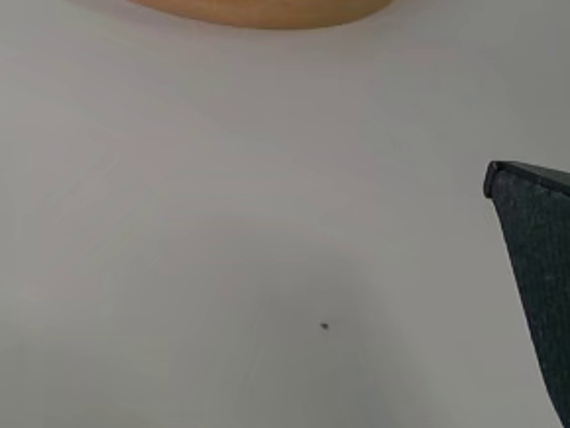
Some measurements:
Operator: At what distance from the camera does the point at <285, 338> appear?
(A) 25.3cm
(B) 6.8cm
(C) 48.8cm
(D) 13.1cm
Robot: D
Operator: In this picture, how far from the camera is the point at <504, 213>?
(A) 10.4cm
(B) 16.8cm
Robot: A
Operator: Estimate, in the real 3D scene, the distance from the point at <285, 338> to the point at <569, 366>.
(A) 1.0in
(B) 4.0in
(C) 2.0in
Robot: C
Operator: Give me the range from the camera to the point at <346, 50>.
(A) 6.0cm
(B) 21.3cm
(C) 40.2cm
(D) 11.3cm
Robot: B
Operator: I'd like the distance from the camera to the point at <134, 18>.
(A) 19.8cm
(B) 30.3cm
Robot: A
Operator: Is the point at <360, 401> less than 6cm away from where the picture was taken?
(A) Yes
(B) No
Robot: B
